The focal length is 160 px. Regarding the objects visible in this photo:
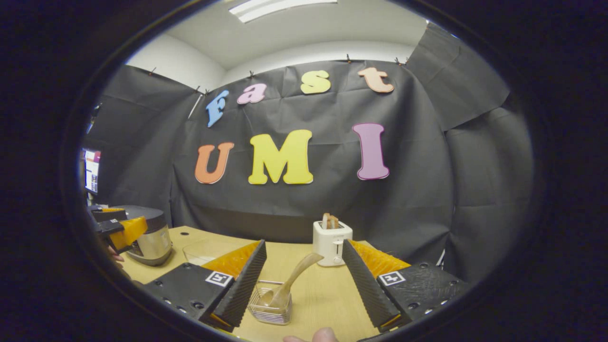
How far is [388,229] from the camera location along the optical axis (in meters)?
0.634

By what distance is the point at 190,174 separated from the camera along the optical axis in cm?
89.6

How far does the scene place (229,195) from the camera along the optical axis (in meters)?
0.812

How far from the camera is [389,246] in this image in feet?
2.035

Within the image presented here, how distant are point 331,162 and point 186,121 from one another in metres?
1.243

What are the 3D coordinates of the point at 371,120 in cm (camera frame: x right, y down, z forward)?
(34.4, -36.5, 66.4)

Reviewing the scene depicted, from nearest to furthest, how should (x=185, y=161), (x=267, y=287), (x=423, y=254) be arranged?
1. (x=267, y=287)
2. (x=423, y=254)
3. (x=185, y=161)

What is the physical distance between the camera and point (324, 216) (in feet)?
2.059

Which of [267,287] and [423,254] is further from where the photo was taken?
[423,254]

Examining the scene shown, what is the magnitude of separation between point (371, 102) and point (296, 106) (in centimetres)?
41.6

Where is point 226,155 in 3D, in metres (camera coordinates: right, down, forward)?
(-0.456, -0.200, 0.842)

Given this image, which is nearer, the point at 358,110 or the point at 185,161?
the point at 358,110

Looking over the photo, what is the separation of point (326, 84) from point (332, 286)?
1.083 m

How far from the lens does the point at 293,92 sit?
0.791 metres

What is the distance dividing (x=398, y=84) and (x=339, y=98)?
0.391 metres

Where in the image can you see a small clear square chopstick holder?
(270, 312)

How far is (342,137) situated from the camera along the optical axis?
707mm

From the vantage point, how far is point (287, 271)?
0.451 meters
